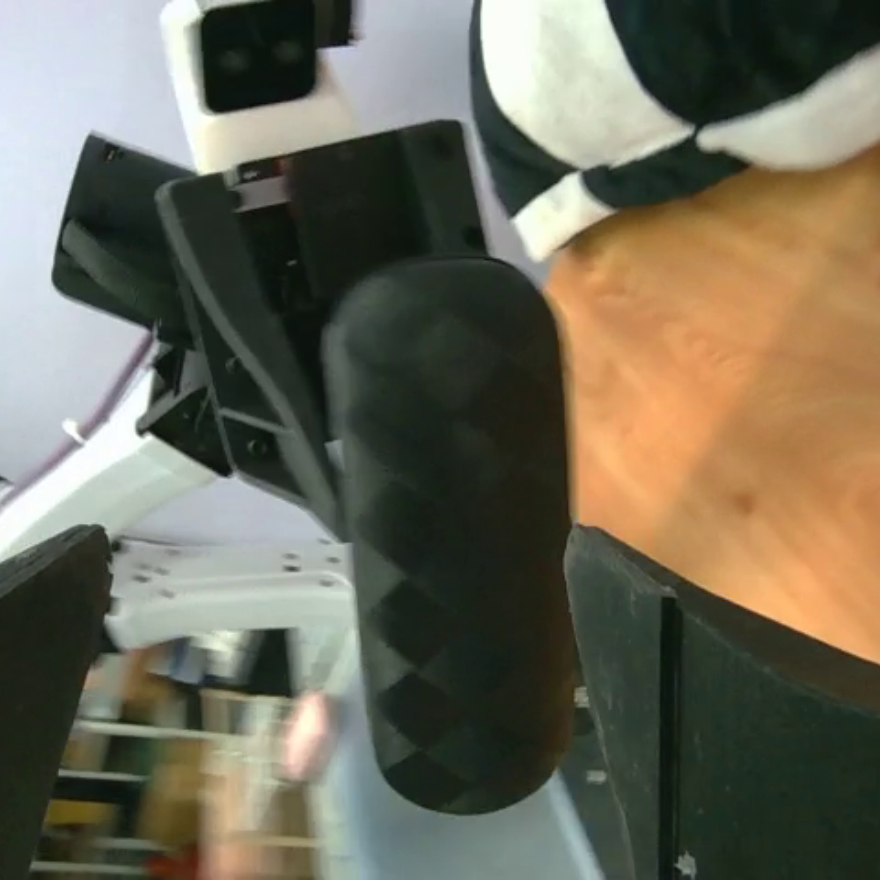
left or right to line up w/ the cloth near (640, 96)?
Right.
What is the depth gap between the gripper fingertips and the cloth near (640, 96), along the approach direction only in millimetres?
Approximately 336 millimeters.
